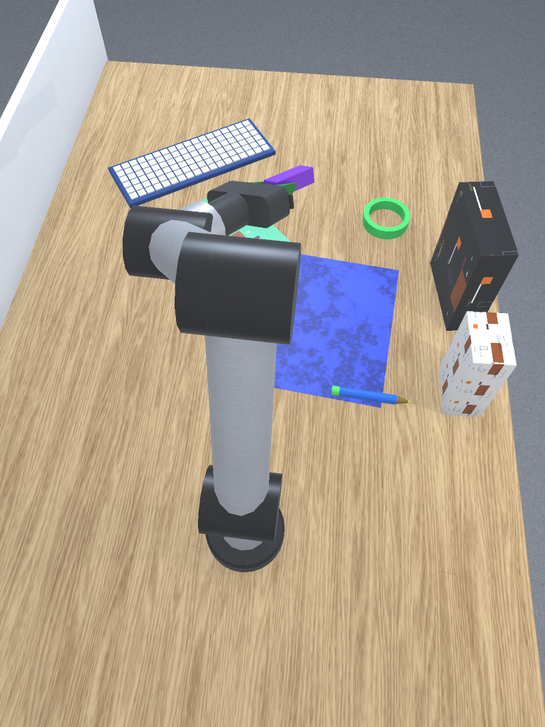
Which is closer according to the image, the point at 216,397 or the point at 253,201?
the point at 216,397

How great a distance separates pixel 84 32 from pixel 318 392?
3.399 feet

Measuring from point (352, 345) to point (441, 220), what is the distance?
38.1cm

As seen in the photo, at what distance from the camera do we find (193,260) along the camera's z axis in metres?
0.503

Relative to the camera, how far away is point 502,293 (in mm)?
2088

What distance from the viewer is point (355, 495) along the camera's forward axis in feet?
3.185

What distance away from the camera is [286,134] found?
1413 millimetres

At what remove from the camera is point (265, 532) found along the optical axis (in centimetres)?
76.7

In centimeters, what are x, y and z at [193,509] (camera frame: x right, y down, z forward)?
(-12.7, 23.5, 95.9)

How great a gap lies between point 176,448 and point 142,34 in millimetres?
2568

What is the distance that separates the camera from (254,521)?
76.2 cm

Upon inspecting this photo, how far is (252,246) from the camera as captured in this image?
51.2cm

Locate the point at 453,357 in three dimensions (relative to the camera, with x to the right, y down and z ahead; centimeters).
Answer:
(30.4, -1.0, 99.7)

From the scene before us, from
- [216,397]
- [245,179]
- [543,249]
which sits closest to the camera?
[216,397]

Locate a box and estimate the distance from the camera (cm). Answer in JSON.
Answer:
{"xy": [472, 252], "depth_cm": 98.3}

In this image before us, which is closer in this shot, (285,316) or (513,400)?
(285,316)

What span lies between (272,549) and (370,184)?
0.837 meters

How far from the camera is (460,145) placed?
139.6 centimetres

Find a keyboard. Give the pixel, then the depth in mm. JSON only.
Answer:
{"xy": [190, 162], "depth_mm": 1339}
